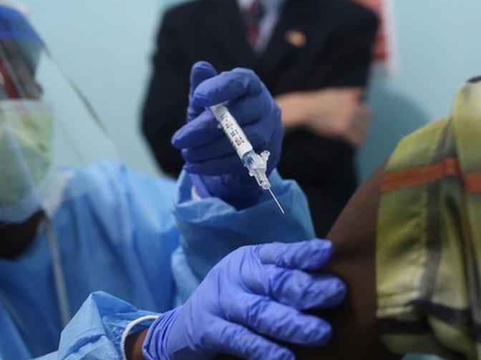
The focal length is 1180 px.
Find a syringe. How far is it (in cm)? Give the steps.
Pixel: (245, 148)
Edge pixels: (216, 106), (283, 213)
Apparent span = √((283 − 216)² + (213 − 106)²) = 126 px
Actual span ≈ 10.3 cm
Depth = focal length × actual span ÷ apparent span = 1180 × 10.3 ÷ 126 = 96.5 cm
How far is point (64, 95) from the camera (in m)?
1.269
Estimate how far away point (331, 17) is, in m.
1.531
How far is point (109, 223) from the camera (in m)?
1.261
